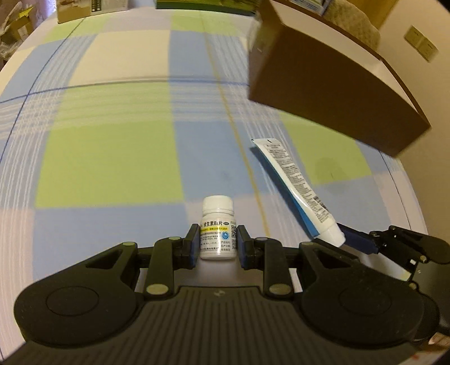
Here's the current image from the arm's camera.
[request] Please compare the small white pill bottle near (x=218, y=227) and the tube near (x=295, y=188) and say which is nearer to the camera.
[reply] small white pill bottle
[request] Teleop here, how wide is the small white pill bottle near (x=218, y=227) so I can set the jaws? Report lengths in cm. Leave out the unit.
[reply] 2.5
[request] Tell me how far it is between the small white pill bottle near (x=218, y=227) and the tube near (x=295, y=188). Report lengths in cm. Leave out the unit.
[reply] 9.8
